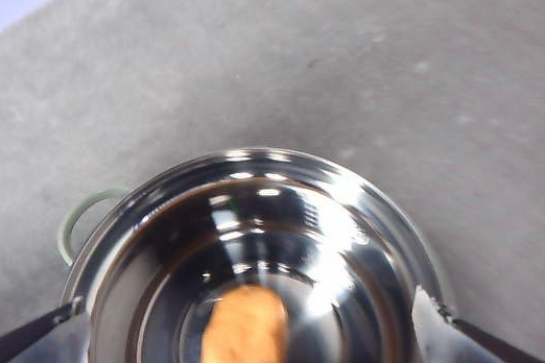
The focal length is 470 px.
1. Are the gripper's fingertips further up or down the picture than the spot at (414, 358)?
up
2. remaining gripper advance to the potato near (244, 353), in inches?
5.3 in
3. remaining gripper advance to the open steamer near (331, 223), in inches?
7.6 in
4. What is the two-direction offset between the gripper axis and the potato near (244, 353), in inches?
left by 0.3 in, down by 4.5 in
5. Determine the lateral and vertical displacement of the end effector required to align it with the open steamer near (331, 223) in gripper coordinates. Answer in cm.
right by 5.4 cm, down by 4.9 cm
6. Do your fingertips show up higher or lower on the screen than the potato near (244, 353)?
higher
